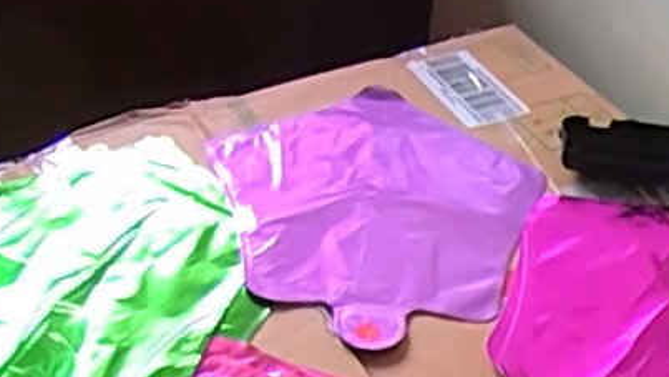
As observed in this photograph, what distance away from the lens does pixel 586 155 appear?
74.3 centimetres

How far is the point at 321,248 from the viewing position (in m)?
0.650

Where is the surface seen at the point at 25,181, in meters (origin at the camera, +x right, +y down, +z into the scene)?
(-0.228, -0.005, 0.694)

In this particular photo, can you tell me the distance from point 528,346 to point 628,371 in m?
0.061

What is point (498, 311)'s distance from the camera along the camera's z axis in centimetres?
61.4

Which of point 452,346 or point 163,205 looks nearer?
point 452,346

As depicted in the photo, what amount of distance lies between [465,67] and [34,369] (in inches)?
18.31

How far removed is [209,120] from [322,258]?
0.188 m

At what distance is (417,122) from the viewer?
0.783 m

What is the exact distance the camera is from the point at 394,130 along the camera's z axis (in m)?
0.770

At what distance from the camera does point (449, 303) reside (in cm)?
61.5

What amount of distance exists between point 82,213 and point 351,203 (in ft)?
0.631

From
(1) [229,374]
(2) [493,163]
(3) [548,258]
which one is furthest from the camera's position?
(2) [493,163]

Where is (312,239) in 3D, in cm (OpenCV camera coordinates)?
(-1.5, 3.6, 65.5)

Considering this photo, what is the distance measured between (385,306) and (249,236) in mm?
112

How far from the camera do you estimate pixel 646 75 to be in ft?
4.639

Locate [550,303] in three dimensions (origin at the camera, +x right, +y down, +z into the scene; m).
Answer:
(0.142, 0.075, 0.620)

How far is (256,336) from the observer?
1.930ft

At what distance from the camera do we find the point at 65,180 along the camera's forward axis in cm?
68.4

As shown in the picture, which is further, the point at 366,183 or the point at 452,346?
the point at 366,183

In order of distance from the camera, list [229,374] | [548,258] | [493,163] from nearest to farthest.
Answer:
[229,374]
[548,258]
[493,163]

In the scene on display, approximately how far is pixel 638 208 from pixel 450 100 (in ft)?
0.612

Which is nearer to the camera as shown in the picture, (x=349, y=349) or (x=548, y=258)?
(x=349, y=349)
